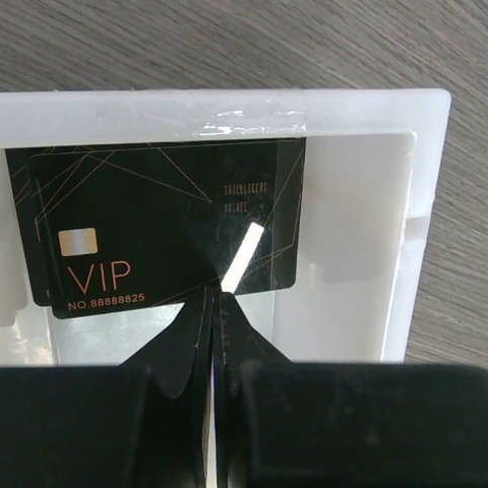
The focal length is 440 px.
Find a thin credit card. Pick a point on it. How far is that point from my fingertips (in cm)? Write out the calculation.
Where the fingertips would meet: pixel (209, 299), depth ≈ 14.9 cm
Thin credit card: pixel (141, 212), depth ≈ 13.2 cm
Forward = object depth - fingertip depth = 13.2 - 14.9 = -1.7 cm
Right of the fingertips ≈ -2.0 cm
Down from the fingertips ≈ -2.8 cm
Total distance = sqrt(forward^2 + right^2 + down^2) = sqrt((-1.7)^2 + (-2.0)^2 + (-2.8)^2) = 3.8 cm
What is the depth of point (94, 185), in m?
0.125
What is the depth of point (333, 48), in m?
0.172
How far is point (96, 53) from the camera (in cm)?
15.2
